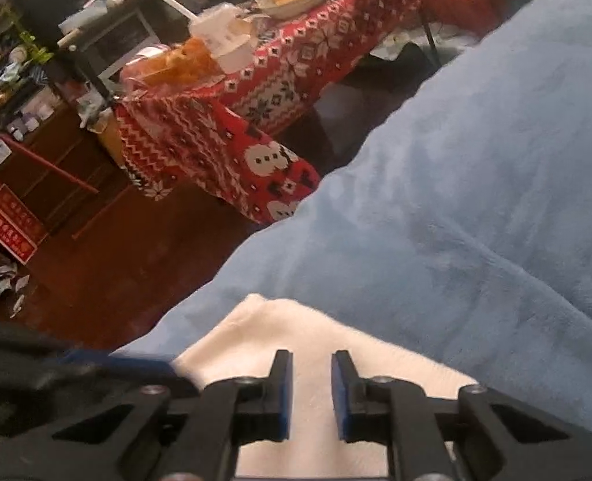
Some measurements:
Operator: Is it the case that the point at <445, 8> is closer to the camera than the point at <3, 165>? Return a boolean.
Robot: true
Operator: Is it the case that the point at <55, 14> is closer to the camera than the point at <327, 133>? Return a boolean.
Robot: false
Operator: Is it the case that the point at <204, 163> is closer to the camera than the point at <44, 33>? Return a boolean.
Robot: true
